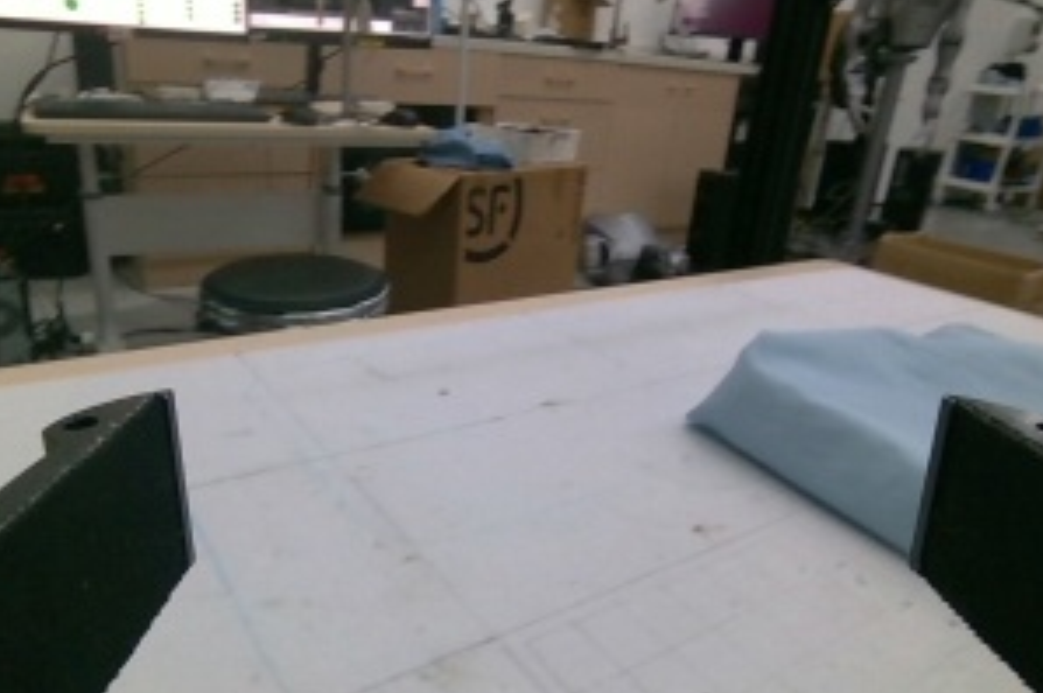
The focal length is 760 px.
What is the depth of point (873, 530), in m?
0.299
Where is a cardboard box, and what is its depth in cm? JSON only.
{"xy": [484, 232], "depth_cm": 194.3}
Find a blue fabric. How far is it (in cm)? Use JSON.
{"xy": [824, 404], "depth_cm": 32.8}
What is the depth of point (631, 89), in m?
3.216
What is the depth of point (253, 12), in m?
1.761
